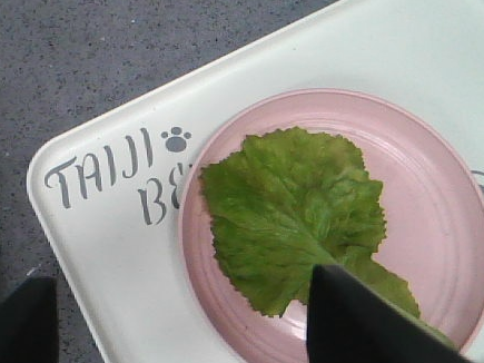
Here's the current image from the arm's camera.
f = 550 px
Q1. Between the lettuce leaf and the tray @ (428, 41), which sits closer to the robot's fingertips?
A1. the lettuce leaf

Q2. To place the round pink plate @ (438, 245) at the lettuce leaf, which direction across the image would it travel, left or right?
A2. left

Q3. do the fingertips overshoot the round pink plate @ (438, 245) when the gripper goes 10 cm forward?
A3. no

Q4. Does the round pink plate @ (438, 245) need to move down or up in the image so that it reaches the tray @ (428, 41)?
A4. up

